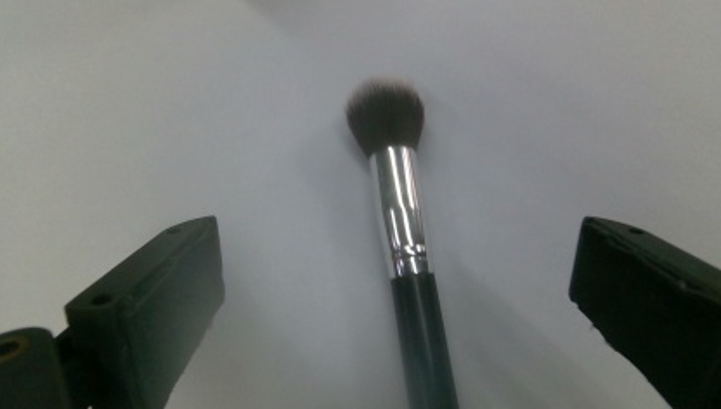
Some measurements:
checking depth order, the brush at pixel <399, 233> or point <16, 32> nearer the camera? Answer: The brush at pixel <399, 233>
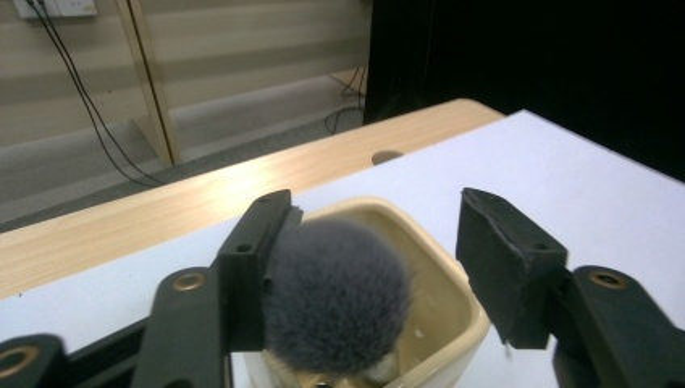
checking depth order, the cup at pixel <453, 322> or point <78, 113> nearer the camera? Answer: The cup at pixel <453, 322>
